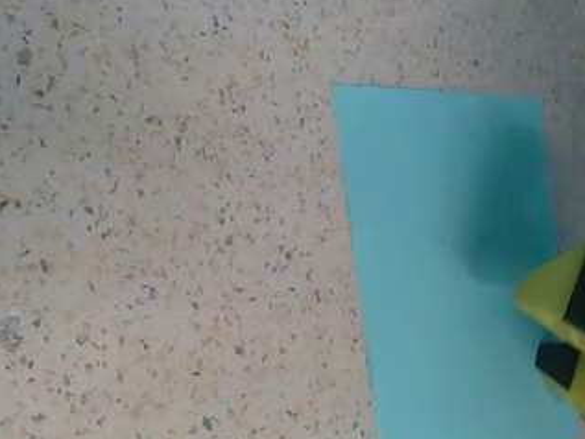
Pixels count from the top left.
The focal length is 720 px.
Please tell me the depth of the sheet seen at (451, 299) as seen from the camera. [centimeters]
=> 33.9 centimeters
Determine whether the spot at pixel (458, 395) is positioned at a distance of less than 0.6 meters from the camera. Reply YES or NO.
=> YES
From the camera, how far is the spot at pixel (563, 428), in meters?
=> 0.422 meters
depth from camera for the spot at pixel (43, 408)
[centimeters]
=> 17.3 centimeters
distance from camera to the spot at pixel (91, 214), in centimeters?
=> 19.2 centimeters
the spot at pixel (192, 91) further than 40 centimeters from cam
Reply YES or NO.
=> NO
